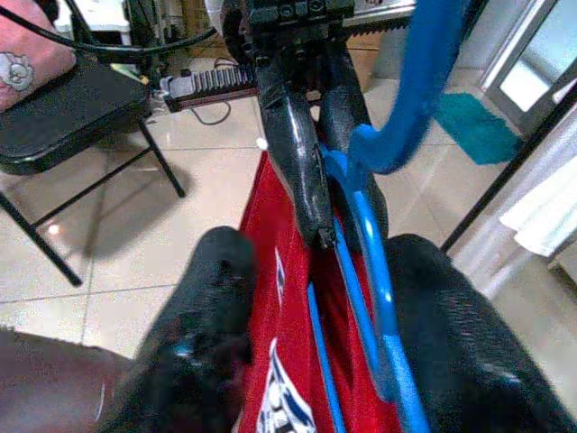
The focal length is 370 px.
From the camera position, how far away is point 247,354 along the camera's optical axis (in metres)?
0.07

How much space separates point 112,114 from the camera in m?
0.84

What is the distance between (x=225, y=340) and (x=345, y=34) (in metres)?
0.12

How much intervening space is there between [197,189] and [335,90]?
1.08 m

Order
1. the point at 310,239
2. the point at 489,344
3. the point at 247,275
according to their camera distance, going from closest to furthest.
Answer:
the point at 489,344 < the point at 247,275 < the point at 310,239

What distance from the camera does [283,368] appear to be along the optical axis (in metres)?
0.21

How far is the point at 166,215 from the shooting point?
1081 mm

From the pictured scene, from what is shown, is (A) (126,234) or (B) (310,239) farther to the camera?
(A) (126,234)

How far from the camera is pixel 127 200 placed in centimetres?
108.8

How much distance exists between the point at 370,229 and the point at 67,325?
38.49 inches

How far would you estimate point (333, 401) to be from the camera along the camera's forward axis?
12.7cm

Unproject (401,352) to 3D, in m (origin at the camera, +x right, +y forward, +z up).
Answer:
(0.022, 0.067, -0.026)

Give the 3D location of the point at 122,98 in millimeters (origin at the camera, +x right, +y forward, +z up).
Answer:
(-396, 871, 278)

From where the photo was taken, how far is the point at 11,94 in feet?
2.63

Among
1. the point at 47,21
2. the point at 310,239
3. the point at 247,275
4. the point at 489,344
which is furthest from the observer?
the point at 47,21

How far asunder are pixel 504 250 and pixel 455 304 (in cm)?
72.0

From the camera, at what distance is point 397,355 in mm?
67

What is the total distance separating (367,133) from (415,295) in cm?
3.4

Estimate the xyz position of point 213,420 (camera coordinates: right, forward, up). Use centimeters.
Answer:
(-1.2, 6.1, -3.5)

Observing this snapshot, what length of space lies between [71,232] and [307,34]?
1.05m

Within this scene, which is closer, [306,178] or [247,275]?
[247,275]

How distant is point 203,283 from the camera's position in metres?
0.07
